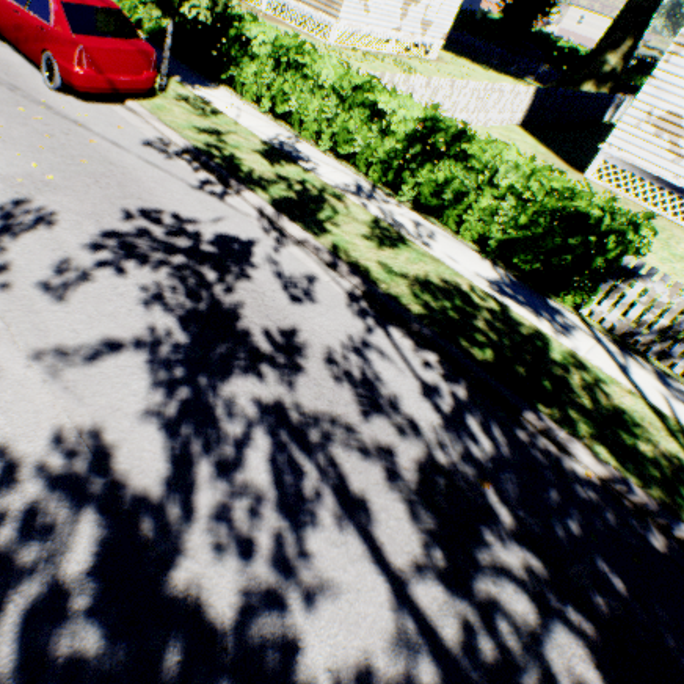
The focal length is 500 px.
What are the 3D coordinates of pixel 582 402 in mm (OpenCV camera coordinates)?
(3077, 744, 7003)

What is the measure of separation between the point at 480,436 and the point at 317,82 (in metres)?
8.40

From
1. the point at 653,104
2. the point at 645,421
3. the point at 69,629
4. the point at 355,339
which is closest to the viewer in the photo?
the point at 69,629

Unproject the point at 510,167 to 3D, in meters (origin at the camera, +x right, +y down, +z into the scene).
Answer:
(2.86, -3.04, 8.77)

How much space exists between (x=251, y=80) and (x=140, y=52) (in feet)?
10.7

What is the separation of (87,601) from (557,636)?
364cm

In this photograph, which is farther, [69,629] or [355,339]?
[355,339]

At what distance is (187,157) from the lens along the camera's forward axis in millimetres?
8748

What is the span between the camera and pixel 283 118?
12204 millimetres

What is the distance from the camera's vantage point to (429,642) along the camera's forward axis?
159 inches

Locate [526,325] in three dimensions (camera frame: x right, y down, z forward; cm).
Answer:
(278, -29, 806)

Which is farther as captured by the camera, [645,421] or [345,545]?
[645,421]

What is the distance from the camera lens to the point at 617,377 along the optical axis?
7829mm

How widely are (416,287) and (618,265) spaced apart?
11.2ft

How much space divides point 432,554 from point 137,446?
2687 mm

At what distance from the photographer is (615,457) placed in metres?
6.37

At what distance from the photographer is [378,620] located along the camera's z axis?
3997 millimetres

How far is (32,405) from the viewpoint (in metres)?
4.11

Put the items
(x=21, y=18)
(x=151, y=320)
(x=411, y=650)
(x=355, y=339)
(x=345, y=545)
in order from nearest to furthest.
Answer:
1. (x=411, y=650)
2. (x=345, y=545)
3. (x=151, y=320)
4. (x=355, y=339)
5. (x=21, y=18)

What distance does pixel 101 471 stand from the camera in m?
3.95

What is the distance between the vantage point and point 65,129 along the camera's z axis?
7947mm

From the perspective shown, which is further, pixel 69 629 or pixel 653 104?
pixel 653 104

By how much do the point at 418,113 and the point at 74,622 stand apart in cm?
955
